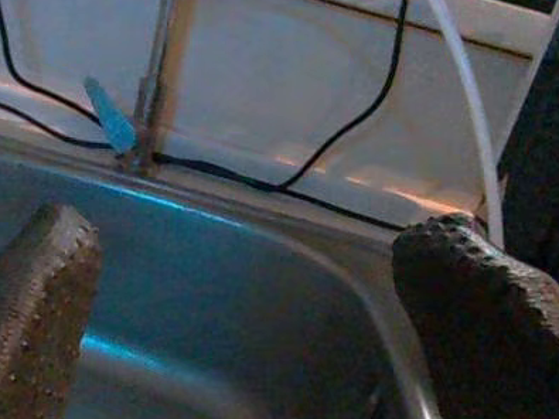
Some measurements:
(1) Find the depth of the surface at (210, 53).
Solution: I'd say 535 mm.
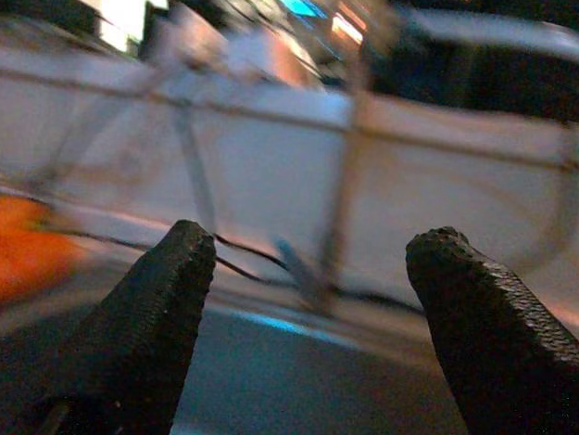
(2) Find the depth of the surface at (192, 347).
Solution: I'd say 79 mm.
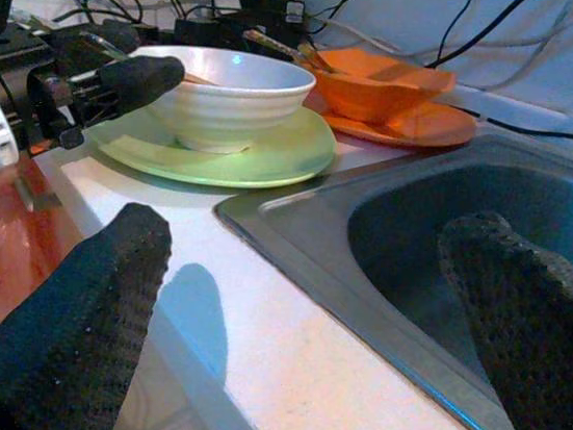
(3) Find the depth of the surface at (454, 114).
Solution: I'd say 503 mm.
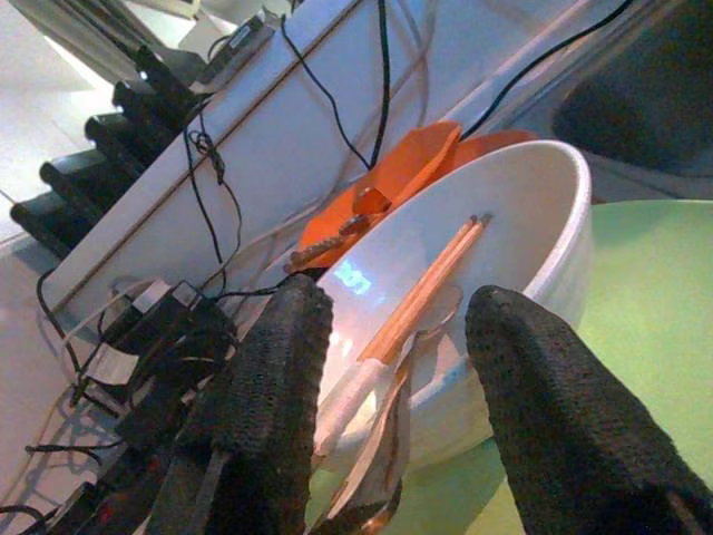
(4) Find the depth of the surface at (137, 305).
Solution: I'd say 569 mm.
